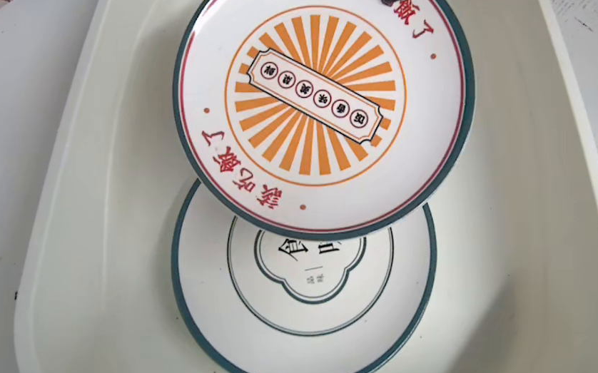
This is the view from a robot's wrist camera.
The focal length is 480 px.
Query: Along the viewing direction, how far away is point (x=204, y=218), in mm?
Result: 354
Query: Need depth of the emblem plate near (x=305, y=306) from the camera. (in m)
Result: 0.335
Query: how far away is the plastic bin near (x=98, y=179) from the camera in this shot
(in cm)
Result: 33.3
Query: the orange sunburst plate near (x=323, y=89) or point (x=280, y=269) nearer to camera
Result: orange sunburst plate near (x=323, y=89)
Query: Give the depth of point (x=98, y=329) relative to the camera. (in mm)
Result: 317
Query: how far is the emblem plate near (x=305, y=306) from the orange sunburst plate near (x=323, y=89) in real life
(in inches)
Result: 5.4
